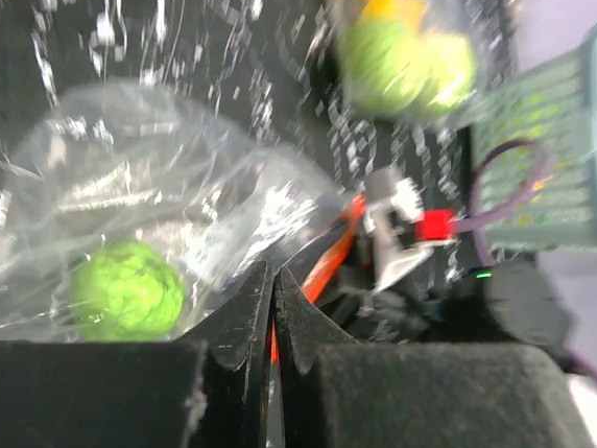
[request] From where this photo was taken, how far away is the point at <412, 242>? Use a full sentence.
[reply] From the lens, the point at <412, 242> is about 26.2 cm away.
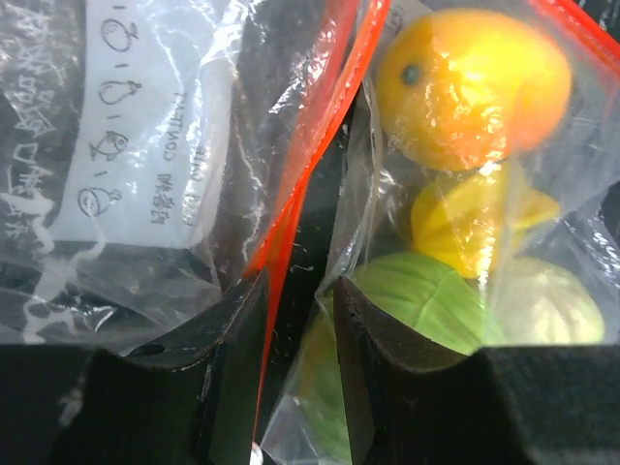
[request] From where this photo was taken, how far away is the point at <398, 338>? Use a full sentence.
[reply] From the lens, the point at <398, 338> is about 8.4 cm away.
